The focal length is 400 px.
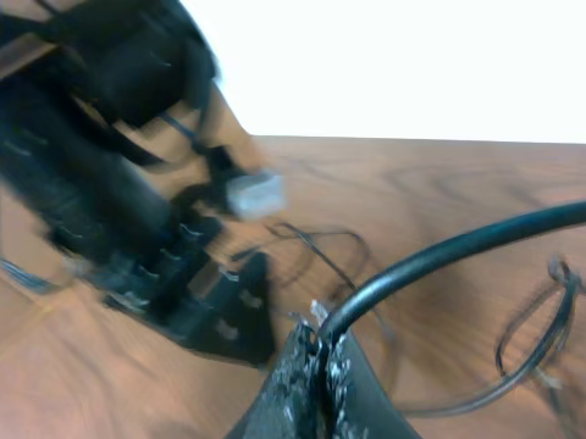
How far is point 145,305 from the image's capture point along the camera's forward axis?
19.2 centimetres

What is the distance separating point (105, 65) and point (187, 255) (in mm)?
97

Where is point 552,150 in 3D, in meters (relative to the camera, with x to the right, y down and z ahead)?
(0.332, -0.088, 0.486)

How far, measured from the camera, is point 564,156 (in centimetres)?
46.9

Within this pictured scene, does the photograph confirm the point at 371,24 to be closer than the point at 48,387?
Yes

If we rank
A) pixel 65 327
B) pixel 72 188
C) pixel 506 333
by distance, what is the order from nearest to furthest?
pixel 72 188 → pixel 506 333 → pixel 65 327

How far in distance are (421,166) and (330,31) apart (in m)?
0.256

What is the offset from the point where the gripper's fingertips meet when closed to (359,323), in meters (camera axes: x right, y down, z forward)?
(0.070, 0.081, 0.342)

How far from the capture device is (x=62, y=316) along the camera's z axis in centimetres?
76.7

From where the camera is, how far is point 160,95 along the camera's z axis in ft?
0.630

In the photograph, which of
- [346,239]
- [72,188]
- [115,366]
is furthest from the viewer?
[115,366]

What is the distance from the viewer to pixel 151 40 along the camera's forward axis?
185 mm

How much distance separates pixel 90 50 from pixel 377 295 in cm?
16.4

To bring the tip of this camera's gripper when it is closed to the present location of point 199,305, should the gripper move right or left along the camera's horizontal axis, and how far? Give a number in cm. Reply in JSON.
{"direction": "left", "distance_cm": 5.1}

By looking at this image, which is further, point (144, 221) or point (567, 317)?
point (567, 317)

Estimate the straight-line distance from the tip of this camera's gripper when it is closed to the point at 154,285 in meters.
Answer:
0.127

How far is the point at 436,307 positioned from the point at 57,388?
0.568 meters

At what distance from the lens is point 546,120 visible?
480 millimetres

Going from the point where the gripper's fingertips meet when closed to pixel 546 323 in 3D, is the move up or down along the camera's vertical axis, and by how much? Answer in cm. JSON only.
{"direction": "down", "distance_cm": 5.9}

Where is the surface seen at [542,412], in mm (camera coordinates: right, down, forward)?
(193, 150, 295)

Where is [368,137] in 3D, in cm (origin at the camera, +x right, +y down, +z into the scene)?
(14.0, -15.2, 72.7)

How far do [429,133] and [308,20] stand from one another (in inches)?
10.48

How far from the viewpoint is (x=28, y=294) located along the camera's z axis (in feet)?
2.712

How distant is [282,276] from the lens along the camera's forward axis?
1.826 feet

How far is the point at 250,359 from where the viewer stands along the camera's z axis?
0.745 feet

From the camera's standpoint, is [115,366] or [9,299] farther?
[9,299]

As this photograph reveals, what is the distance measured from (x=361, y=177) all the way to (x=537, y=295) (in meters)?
0.337
